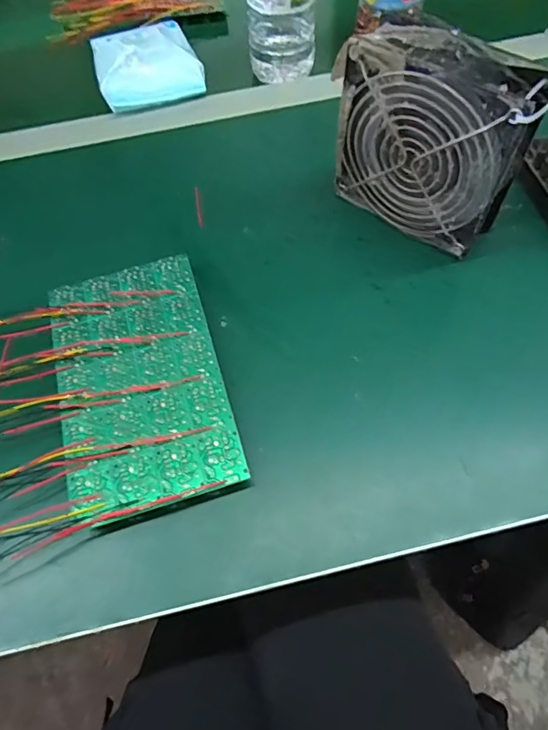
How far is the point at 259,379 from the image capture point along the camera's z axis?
1.250ft

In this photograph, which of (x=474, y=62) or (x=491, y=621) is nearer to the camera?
(x=474, y=62)

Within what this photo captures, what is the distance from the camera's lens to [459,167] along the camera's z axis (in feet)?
0.986

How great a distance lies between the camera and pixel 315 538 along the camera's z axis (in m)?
0.433

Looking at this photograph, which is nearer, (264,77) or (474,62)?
(474,62)

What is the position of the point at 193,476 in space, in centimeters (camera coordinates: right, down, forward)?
(-4.6, 6.5, 27.7)

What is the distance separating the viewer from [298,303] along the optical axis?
0.363m

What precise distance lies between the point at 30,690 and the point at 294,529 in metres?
0.802

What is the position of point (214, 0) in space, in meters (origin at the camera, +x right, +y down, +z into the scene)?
(-0.067, -0.414, 0.545)

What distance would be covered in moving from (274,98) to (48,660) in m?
1.046

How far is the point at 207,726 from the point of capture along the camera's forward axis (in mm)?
344

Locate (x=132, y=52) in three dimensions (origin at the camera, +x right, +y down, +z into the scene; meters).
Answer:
(-0.132, -0.292, 0.448)

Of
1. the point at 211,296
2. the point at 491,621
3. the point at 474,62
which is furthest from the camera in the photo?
the point at 491,621

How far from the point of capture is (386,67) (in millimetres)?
288

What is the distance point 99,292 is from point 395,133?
0.228 metres

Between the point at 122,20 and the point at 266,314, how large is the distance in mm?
418

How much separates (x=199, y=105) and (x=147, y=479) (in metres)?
0.358

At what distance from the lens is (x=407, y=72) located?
0.281 metres

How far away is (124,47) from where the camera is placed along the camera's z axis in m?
0.449

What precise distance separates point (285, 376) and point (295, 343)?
3.0 centimetres

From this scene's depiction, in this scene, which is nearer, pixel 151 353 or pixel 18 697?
pixel 151 353

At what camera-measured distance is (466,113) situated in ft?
0.898

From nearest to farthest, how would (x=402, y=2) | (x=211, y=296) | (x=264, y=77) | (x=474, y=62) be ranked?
(x=474, y=62), (x=211, y=296), (x=402, y=2), (x=264, y=77)
